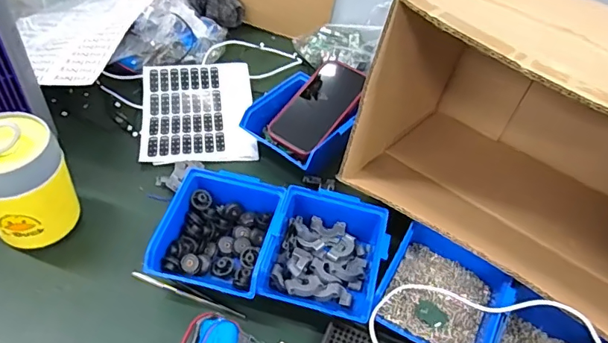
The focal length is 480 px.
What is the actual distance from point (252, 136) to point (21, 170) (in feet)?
0.96

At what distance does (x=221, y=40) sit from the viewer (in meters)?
0.82

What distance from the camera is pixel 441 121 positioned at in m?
0.74

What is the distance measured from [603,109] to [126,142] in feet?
1.83

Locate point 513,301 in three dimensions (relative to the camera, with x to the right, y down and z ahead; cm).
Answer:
(20.3, 12.6, 46.7)

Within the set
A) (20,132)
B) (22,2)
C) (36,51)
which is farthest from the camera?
(22,2)

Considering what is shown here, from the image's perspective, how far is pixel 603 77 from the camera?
406mm

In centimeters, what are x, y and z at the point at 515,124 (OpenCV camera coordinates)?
(30.8, -6.8, 70.3)

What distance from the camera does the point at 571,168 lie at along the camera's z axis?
0.68 metres

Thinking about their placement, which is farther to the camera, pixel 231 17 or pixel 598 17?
pixel 231 17

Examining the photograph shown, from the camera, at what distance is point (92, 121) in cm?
69.1

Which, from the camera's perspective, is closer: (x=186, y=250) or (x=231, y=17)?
(x=186, y=250)

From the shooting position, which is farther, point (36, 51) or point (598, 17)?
point (36, 51)

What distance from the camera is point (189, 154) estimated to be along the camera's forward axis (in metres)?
0.65

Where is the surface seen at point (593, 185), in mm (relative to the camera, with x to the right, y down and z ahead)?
(401, 19, 667)

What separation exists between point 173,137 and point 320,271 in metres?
0.29

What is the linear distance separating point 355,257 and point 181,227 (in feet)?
0.66

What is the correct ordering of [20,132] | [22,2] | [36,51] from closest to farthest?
[20,132] < [36,51] < [22,2]

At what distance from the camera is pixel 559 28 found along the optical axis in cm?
47.3

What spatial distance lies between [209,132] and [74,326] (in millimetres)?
306

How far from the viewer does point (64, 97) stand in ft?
2.37

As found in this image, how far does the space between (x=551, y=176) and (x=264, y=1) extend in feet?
1.82

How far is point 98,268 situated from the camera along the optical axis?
21.08 inches
